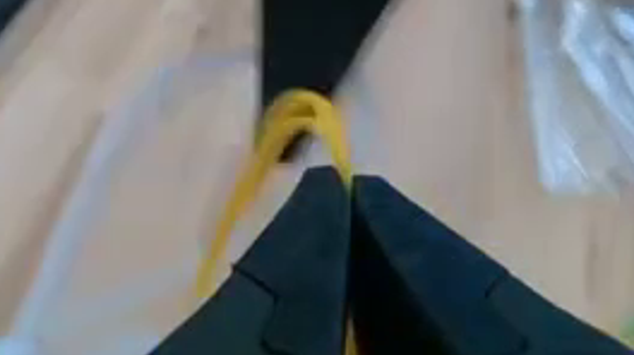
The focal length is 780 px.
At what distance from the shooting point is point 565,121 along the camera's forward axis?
40.5cm

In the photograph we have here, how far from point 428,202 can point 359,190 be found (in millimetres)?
284

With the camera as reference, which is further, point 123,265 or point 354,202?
point 123,265

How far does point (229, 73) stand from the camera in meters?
0.454

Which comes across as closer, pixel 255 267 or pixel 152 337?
pixel 255 267

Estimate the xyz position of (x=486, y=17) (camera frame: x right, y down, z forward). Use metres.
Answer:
(0.102, -0.097, 0.467)

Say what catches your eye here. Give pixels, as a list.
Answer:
- yellow band (327, 123)

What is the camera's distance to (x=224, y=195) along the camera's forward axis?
0.392 m

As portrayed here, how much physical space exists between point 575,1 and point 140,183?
279 mm

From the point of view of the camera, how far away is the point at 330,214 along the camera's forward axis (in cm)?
9.1

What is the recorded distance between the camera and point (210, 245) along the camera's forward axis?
0.368m

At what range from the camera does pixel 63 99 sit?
452mm

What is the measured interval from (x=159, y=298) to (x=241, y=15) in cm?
21.0

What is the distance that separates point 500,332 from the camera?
6.6 centimetres

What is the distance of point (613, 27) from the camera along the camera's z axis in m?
0.449

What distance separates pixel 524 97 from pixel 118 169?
22.0 cm

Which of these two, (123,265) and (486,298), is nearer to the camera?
(486,298)

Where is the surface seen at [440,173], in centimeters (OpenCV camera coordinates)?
(6.1, -0.3, 39.0)
